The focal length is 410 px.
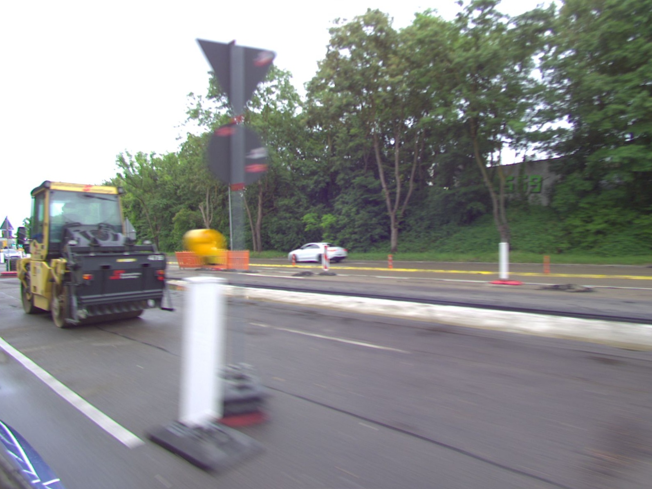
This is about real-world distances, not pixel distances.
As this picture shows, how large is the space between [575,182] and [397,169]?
10.4 m

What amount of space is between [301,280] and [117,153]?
47859 millimetres

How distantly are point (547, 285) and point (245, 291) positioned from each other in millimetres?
9214

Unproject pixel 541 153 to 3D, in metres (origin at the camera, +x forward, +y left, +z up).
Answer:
(25.77, -13.89, 5.72)

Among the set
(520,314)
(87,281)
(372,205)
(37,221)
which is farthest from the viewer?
(372,205)

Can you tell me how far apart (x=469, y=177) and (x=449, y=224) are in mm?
4923

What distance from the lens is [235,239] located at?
4518cm

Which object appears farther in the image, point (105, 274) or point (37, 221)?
point (37, 221)

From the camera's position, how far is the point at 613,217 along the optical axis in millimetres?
19663

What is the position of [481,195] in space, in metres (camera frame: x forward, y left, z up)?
(26.12, -10.14, 3.10)

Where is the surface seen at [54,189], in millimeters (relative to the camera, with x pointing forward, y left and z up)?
(8911, 5776, 1136)

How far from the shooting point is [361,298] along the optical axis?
1083 centimetres

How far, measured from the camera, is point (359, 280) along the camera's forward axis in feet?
50.2

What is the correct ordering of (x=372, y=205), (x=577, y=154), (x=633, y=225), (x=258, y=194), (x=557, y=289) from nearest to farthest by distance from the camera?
(x=557, y=289) → (x=633, y=225) → (x=577, y=154) → (x=372, y=205) → (x=258, y=194)

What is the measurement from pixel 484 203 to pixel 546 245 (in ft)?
18.8

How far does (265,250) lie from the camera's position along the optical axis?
1634 inches

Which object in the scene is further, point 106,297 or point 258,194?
point 258,194

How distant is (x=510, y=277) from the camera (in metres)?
15.0

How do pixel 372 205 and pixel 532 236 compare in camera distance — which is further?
pixel 372 205

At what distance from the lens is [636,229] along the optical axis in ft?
63.9

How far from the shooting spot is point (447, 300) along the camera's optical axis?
940cm

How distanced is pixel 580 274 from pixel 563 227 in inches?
307

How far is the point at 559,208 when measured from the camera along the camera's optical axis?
23695mm
